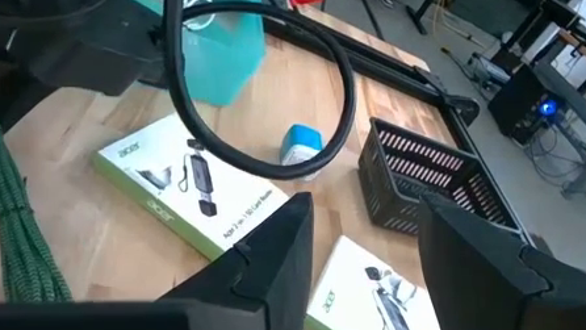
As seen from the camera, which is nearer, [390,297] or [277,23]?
[390,297]

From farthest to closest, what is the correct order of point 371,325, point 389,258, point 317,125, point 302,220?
point 317,125
point 389,258
point 371,325
point 302,220

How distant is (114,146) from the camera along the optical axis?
0.31 m

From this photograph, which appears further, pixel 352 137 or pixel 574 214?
pixel 574 214

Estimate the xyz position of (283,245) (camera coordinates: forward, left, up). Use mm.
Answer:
(78, 2, -14)

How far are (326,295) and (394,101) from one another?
1.266 feet

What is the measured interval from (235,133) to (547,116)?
134.06 inches

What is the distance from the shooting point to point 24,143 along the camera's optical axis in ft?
0.97

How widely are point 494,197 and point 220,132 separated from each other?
295mm

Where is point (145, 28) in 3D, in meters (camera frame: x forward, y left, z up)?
(0.234, 0.079, 0.073)

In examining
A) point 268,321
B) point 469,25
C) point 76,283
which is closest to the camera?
point 268,321

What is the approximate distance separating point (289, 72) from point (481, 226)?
46.7 centimetres

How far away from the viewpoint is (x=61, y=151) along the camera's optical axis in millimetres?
305

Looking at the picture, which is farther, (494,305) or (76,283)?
(76,283)

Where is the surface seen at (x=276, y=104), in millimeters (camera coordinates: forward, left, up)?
(470, 17, 66)

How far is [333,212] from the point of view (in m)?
0.39

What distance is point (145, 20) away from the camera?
23.6 cm

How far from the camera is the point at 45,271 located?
22.7cm

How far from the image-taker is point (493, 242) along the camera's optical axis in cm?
7.6

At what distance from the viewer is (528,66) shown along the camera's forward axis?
10.582ft

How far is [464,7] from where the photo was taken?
4.66 m

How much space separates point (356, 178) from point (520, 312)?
376 millimetres

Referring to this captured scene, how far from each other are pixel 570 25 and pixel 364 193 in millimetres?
3777
